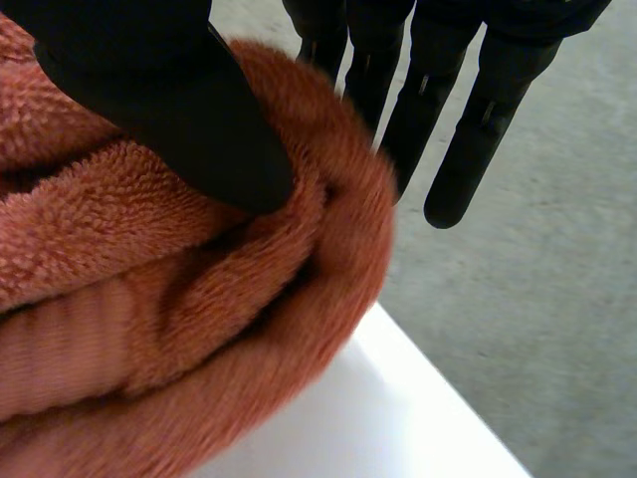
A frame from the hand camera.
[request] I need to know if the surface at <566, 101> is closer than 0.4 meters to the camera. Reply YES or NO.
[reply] NO
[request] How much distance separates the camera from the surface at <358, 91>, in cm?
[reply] 13.4 centimeters
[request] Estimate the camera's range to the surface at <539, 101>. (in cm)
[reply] 53.3 centimeters
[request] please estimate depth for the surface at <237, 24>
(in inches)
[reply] 17.0 inches
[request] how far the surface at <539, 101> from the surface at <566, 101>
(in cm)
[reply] 4.4 centimeters
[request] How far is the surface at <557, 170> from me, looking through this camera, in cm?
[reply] 56.9 centimeters
